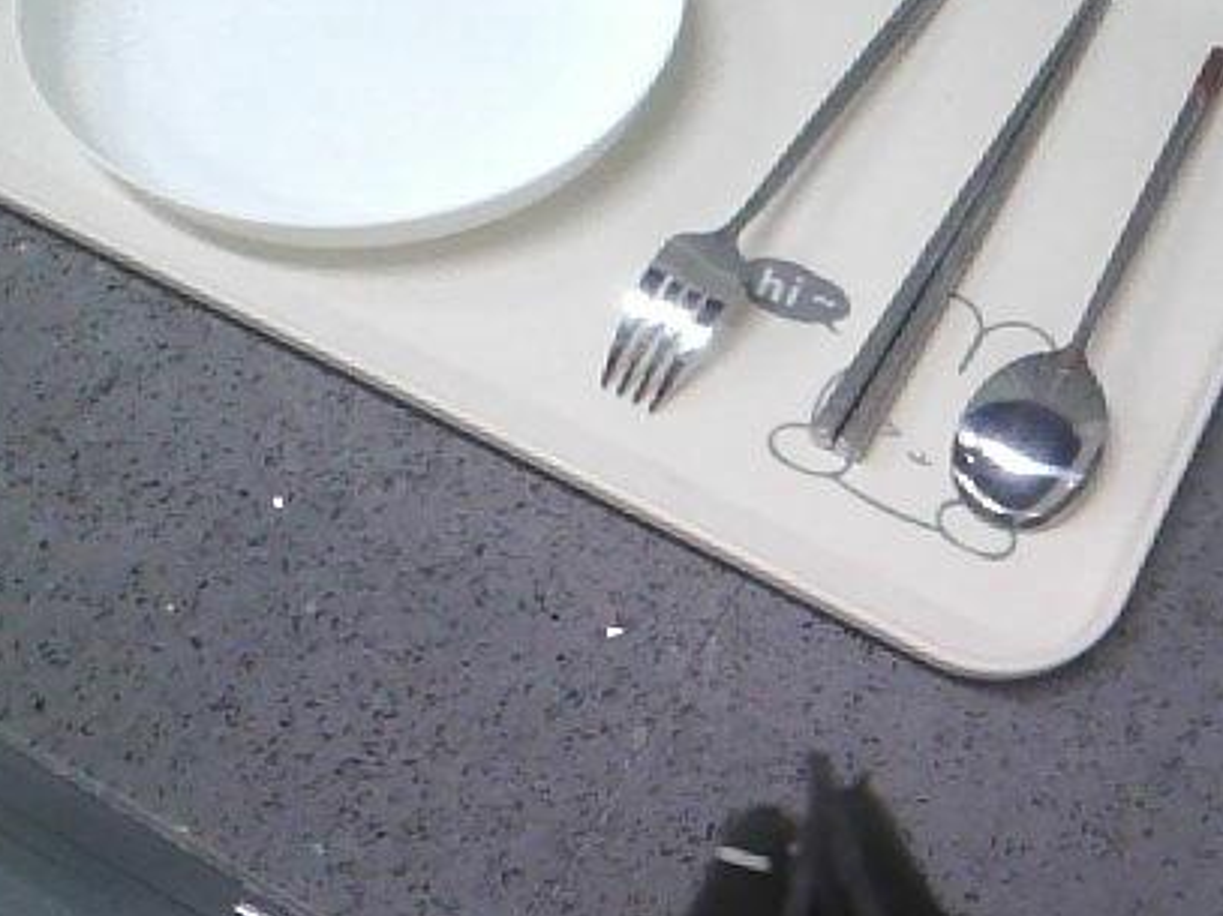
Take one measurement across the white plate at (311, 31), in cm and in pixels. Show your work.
Real size ≈ 17.8 cm
Opposite edges: (19, 34), (674, 34)
Size in the image = 674 - 19 = 655 px
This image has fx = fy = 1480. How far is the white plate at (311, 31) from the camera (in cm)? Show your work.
Depth = focal length · real size / size in the image = 1480 · 17.8 / 655 = 40.2 cm
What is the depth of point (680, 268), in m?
0.38
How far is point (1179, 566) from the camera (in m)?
0.37
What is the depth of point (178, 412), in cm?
36.8
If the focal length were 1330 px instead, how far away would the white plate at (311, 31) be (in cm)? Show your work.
Depth = focal length · real size / size in the image = 1330 · 17.8 / 655 = 36.1 cm
